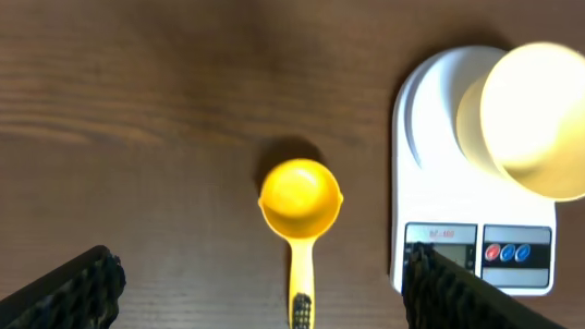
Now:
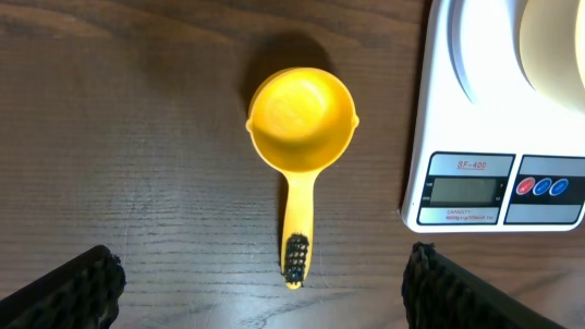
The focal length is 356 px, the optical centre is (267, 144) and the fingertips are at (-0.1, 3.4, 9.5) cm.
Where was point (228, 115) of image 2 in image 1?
[245, 197]
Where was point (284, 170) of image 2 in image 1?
[288, 237]
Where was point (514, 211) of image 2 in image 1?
[488, 275]
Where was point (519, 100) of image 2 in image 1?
[468, 179]
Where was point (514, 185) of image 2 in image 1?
[482, 251]
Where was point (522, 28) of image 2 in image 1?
[458, 125]
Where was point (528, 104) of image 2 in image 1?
[477, 182]
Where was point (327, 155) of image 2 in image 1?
[321, 225]
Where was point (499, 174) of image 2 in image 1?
[467, 241]
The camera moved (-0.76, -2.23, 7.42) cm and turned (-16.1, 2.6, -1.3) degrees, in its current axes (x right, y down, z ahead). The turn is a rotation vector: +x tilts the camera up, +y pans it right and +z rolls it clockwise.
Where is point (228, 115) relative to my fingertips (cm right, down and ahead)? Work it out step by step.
Same point in image 1: (245, 197)
Lens distortion: small
Without the rotation = (245, 197) rotated by (16.1, -2.6, 1.3) degrees = (229, 96)
Disparity in y = 96 - 115 = -19 px
Pixels from centre = 96 - 144 = -48 px
Depth = (focal length × move down - pixels from centre × move ahead) / disparity = (356 × (-2.23) - (-48) × 7.42) / (-19) = (-793.88 - (-356.16)) / (-19) = -437.72 / (-19) = 23.0 cm
Right of the camera = (x - centre x) × depth / focal length = (228 - 267) × 23.0 / 356 = -2.5 cm
Down from the camera = (y - centre y) × depth / focal length = (115 - 144) × 23.0 / 356 = -1.9 cm
From the fingertips = (right, down, depth) - fingertips = (-2.5, -1.9, 23.0) - (-0.1, 3.4, 9.5) = (-2.4, -5.3, 13.5) cm
Would closing now pinch that exact spot? no
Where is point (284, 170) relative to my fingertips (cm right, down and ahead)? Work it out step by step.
Same point in image 1: (288, 237)
Lens distortion: small
Without the rotation = (288, 237) rotated by (16.1, -2.6, 1.3) degrees = (270, 135)
Disparity in y = 135 - 170 = -35 px
Pixels from centre = 135 - 144 = -9 px
Depth = (focal length × move down - pixels from centre × move ahead) / disparity = (356 × (-2.23) - (-9) × 7.42) / (-35) = (-793.88 - (-66.78)) / (-35) = -727.1 / (-35) = 20.8 cm
Right of the camera = (x - centre x) × depth / focal length = (284 - 267) × 20.8 / 356 = 1.0 cm
Down from the camera = (y - centre y) × depth / focal length = (170 - 144) × 20.8 / 356 = 1.5 cm
From the fingertips = (right, down, depth) - fingertips = (1.0, 1.5, 20.8) - (-0.1, 3.4, 9.5) = (1.1, -1.9, 11.3) cm
Would closing now pinch that exact spot? no
